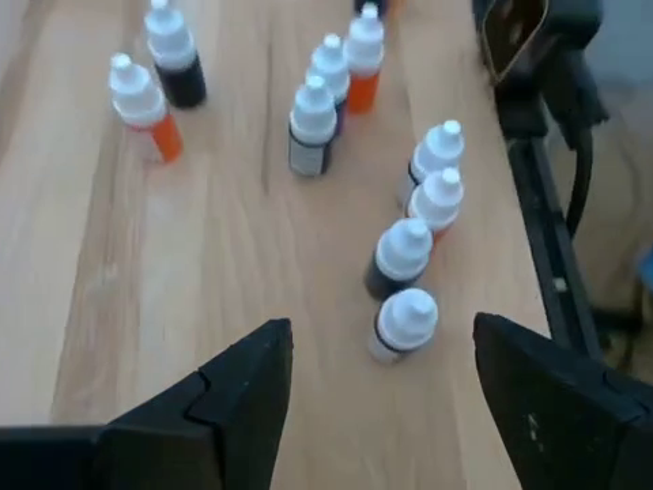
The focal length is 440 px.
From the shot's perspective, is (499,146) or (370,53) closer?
(370,53)

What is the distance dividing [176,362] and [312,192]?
90mm

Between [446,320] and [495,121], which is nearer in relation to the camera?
[446,320]

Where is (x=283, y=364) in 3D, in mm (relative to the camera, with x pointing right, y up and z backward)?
(-9, -26, -94)

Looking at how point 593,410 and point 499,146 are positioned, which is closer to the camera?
point 593,410

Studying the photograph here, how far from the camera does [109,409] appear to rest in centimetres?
15.5

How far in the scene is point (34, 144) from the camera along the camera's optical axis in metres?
0.196

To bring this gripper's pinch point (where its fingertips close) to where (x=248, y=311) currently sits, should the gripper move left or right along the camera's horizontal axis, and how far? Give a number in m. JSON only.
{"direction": "left", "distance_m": 0.044}

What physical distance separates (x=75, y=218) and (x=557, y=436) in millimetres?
185

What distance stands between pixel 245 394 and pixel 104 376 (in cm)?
11.4

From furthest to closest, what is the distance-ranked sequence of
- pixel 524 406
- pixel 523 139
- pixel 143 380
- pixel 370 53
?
pixel 523 139 → pixel 370 53 → pixel 143 380 → pixel 524 406

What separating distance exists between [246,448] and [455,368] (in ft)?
0.388

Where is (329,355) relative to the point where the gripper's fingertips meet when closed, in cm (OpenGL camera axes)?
(-1.2, -2.2, -6.0)

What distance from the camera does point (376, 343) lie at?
0.163 metres

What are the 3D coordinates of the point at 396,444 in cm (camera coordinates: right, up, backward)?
(2.5, -7.2, -15.7)

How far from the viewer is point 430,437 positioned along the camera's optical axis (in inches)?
6.26

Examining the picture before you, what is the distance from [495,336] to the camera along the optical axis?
93 mm

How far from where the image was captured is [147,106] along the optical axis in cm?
17.4

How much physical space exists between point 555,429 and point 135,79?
0.175 m

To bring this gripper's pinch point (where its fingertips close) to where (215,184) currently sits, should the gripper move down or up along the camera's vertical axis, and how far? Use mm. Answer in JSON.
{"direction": "up", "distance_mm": 47}

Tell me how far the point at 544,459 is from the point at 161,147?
0.177m

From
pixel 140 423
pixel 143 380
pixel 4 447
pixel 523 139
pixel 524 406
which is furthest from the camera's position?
pixel 523 139

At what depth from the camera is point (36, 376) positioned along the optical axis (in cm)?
15.7

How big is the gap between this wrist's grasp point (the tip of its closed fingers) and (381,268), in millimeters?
52

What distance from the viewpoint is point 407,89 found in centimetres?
22.9

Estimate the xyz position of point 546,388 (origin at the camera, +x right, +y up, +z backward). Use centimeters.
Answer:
(3.8, -2.5, -7.4)

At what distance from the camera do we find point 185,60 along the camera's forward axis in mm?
192
